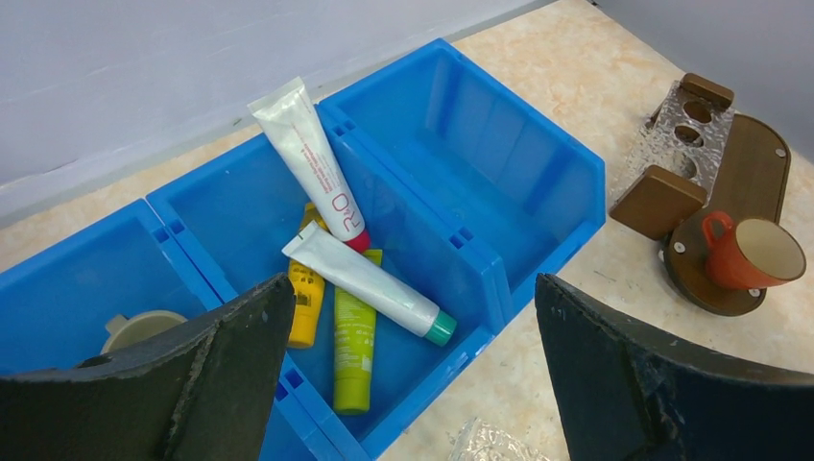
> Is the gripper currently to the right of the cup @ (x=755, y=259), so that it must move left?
No
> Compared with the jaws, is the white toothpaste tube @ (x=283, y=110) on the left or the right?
The answer is left.
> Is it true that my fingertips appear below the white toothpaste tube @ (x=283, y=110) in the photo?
Yes.
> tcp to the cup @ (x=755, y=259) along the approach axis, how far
13.1 centimeters forward.
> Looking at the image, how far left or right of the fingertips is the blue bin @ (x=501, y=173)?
9.4 centimeters right, more or less.
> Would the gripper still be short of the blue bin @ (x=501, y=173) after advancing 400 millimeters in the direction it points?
No
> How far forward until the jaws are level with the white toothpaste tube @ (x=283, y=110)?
It's 19.6 centimeters.
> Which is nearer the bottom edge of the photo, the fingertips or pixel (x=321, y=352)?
Pixel (x=321, y=352) is closer to the bottom edge than the fingertips.
